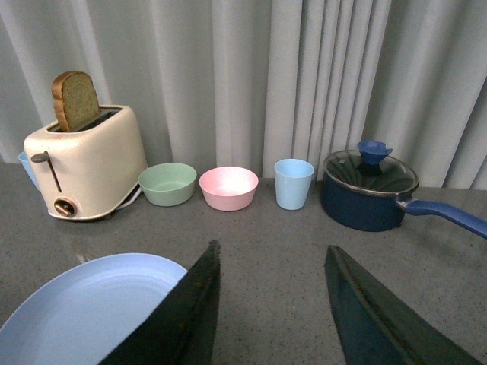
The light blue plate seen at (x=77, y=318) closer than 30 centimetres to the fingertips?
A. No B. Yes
A. No
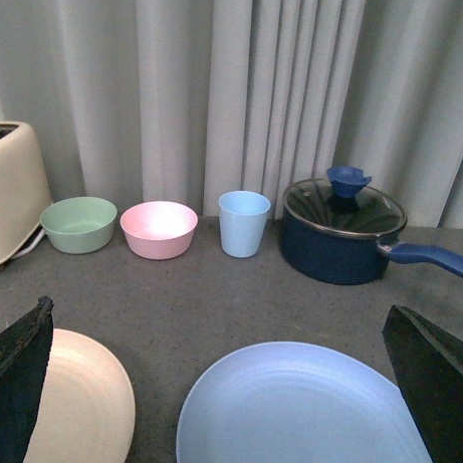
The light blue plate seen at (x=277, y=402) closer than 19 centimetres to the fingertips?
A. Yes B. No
B. No
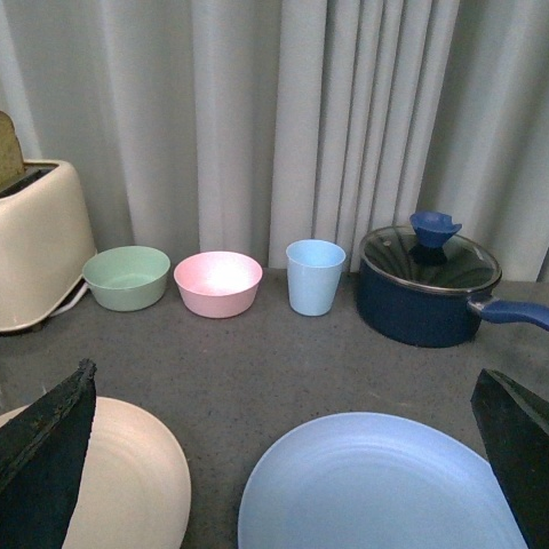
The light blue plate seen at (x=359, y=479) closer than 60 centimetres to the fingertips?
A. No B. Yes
B. Yes
